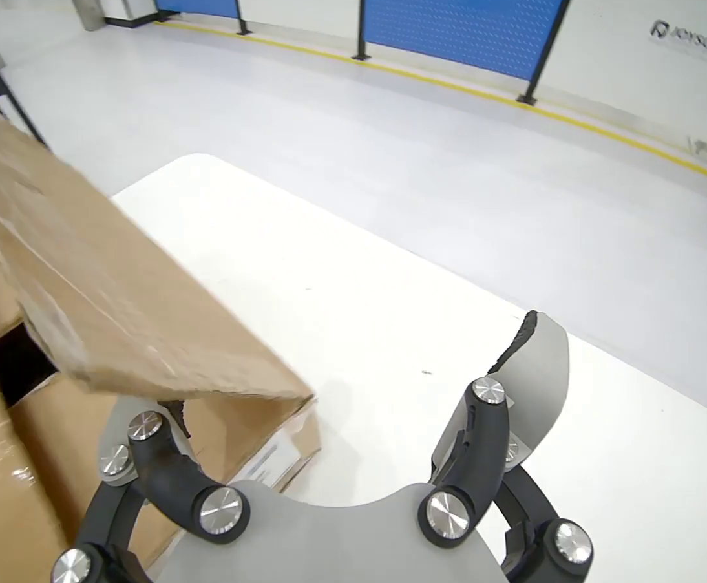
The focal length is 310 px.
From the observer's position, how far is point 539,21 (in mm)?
1929

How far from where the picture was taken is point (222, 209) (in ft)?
1.58

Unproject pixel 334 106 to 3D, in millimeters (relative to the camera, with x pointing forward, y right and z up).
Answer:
(2140, -150, 1266)

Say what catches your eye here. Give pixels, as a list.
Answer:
- box (171, 323)

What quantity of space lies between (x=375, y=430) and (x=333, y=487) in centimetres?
6.3

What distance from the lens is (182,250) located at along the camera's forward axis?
1.412ft

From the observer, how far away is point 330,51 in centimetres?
275.1

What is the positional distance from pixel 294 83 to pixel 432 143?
1236 mm

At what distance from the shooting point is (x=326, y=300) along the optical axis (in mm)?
393

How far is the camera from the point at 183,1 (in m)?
3.15

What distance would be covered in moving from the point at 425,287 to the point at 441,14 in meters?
2.73

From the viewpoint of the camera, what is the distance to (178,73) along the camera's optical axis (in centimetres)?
244.7

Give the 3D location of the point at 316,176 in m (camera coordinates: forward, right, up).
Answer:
(1.669, -0.217, 0.609)

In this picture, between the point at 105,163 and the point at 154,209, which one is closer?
the point at 154,209

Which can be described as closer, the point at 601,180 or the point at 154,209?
the point at 154,209

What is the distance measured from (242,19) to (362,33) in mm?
1373

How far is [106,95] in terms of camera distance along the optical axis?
2.21 meters

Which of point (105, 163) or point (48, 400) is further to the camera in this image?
point (105, 163)
